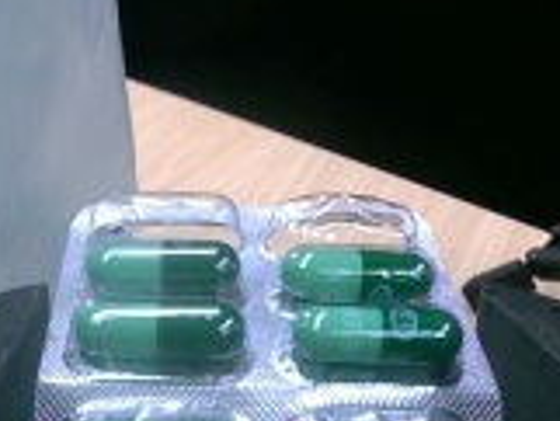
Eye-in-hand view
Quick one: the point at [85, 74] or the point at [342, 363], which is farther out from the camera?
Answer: point at [85, 74]
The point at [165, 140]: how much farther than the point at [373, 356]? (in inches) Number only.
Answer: 21.1
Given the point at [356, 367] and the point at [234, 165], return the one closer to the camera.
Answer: point at [356, 367]
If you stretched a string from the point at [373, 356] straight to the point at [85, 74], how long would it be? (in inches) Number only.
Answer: 4.5
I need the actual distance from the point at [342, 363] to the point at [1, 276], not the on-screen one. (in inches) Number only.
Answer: 3.7
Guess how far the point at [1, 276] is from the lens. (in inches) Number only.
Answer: 6.2
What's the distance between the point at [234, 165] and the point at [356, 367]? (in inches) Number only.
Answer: 20.6
